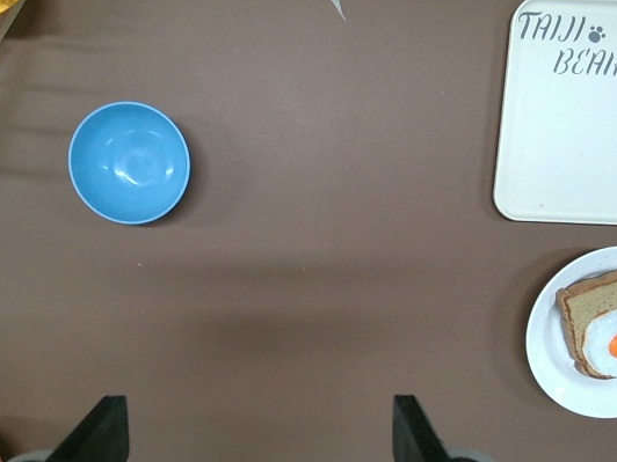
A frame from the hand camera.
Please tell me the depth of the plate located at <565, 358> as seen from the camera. 59.0 centimeters.
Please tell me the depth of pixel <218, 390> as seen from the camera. 57.9 centimeters.
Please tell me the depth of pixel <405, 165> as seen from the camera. 55.4 centimeters.
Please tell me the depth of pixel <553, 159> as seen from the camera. 56.1 centimeters.
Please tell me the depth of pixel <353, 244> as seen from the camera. 56.4 centimeters.
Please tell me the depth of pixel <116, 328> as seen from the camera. 56.1 centimeters.
